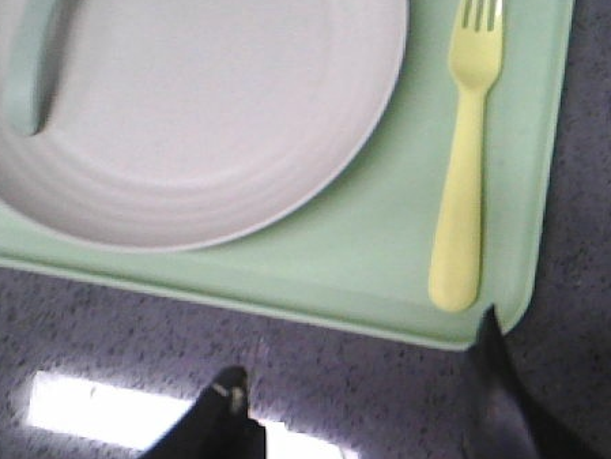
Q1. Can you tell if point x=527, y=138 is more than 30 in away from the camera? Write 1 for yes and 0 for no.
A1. 0

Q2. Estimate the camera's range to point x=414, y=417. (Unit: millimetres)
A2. Estimated at 295 mm.

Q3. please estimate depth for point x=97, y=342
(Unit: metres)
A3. It's about 0.317 m away.

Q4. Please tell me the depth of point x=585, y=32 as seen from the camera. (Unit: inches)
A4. About 12.5 in.

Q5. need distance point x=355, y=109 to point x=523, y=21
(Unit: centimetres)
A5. Around 9.4 cm.

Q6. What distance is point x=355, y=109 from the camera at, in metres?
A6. 0.310 m from the camera.

